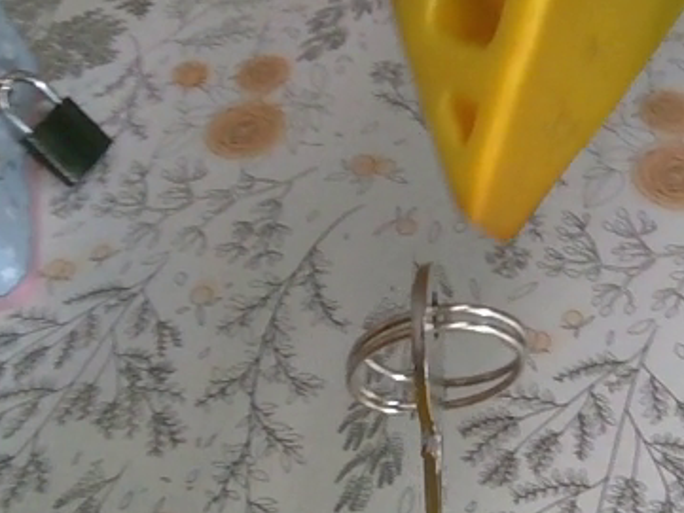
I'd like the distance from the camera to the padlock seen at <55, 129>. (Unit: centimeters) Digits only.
35.3
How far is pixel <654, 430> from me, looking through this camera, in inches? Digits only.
9.6
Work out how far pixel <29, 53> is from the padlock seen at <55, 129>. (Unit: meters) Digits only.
0.085
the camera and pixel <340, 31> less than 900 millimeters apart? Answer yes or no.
Yes.
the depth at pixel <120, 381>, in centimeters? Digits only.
29.2
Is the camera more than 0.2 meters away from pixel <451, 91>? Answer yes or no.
No.
